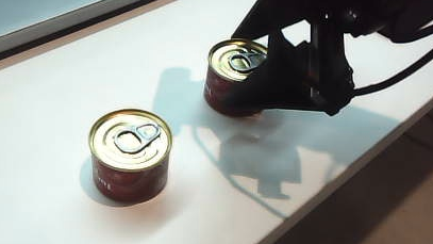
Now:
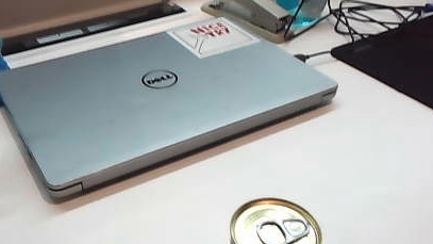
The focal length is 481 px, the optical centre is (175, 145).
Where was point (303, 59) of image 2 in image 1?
out of view
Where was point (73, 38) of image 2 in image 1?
out of view
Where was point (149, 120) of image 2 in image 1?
[3, 2]
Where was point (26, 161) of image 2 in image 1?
out of view
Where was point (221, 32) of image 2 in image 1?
out of view
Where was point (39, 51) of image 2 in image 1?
out of view
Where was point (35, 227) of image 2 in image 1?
out of view
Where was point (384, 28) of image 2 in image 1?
out of view
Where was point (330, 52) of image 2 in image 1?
out of view
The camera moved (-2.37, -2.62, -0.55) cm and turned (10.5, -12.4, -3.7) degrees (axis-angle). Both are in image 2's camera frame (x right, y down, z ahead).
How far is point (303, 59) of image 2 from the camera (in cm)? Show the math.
In image 1: out of view, so can't triangulate
Depth ≈ 58.2 cm
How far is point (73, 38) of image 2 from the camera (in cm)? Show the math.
In image 1: out of view, so can't triangulate
Depth ≈ 66.9 cm
